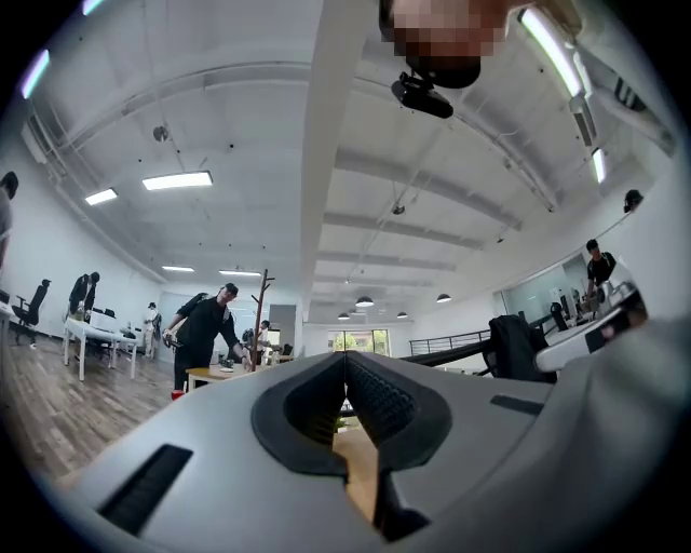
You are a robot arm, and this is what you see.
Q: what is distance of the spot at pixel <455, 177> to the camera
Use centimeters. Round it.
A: 249 cm
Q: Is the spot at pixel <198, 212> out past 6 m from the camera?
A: no
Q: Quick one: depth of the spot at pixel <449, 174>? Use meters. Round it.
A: 2.44 m
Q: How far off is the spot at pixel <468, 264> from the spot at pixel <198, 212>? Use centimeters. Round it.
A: 886 cm
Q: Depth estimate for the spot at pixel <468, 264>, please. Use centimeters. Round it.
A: 563 cm
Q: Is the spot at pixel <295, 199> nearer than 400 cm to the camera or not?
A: yes
